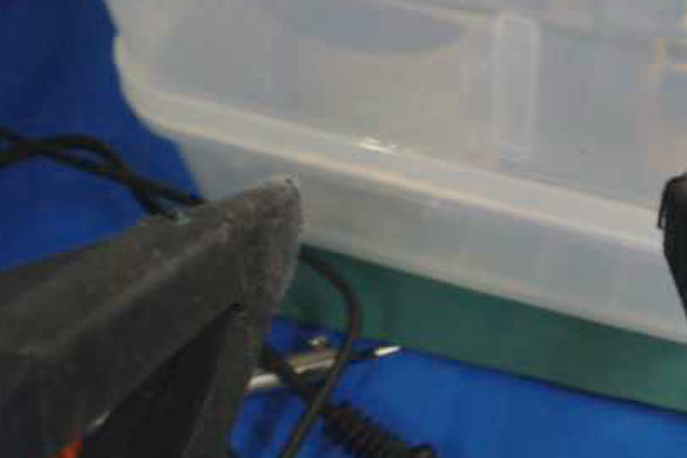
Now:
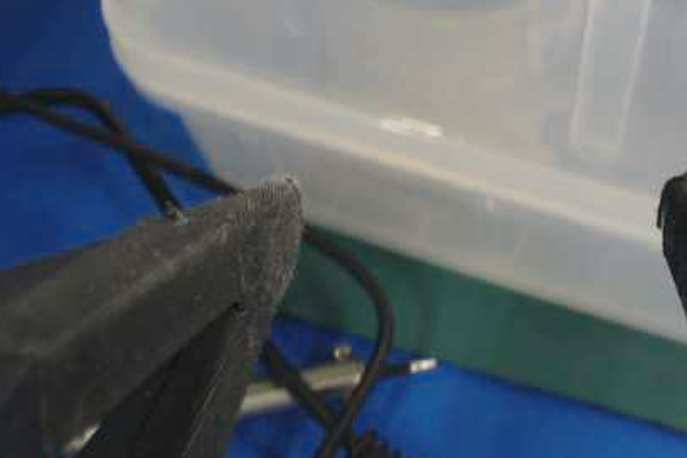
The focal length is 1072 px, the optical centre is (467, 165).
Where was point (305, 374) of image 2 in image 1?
[289, 360]
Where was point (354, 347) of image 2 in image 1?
[329, 337]
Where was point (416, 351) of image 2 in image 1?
[381, 339]
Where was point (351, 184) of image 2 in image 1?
[322, 196]
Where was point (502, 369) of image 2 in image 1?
[455, 351]
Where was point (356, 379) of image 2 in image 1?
[330, 363]
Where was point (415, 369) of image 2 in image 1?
[380, 353]
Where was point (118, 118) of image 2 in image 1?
[122, 156]
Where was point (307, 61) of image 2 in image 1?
[282, 95]
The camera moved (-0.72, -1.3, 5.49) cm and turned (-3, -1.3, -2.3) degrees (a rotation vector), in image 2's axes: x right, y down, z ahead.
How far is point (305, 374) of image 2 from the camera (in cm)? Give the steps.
Same point in image 1: (289, 360)
Lens distortion: small
Without the rotation = (289, 360) rotated by (3, 1.3, 2.3) degrees = (309, 295)
Shift in y = 295 - 374 = -79 px
Pixels from centre = 295 - 165 = 130 px
Depth = (focal length * move down - pixels from centre * move ahead) / shift = (1072 * (-1.3) - 130 * 5.49) / (-79) = (-1393.6 - 713.7) / (-79) = -2107.3 / (-79) = 26.7 cm
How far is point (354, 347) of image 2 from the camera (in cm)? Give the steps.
Same point in image 1: (329, 337)
Lens distortion: small
Without the rotation = (329, 337) rotated by (3, 1.3, 2.3) degrees = (349, 274)
Shift in y = 274 - 347 = -73 px
Pixels from centre = 274 - 165 = 109 px
Depth = (focal length * move down - pixels from centre * move ahead) / shift = (1072 * (-1.3) - 109 * 5.49) / (-73) = (-1393.6 - 598.41) / (-73) = -1992.01 / (-73) = 27.3 cm
